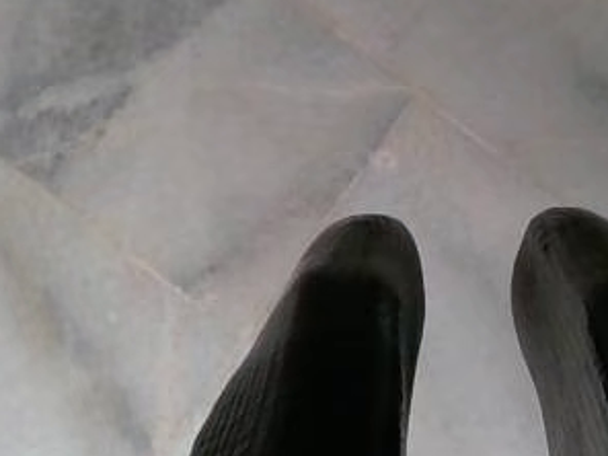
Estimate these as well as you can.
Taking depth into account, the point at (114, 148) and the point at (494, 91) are 0.340m apart.
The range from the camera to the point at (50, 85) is 0.786m.
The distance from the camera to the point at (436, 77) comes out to 0.694m.
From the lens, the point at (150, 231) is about 0.754m away.
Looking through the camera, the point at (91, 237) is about 0.768m away.
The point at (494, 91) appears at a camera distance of 0.681m.
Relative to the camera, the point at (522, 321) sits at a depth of 0.108m.
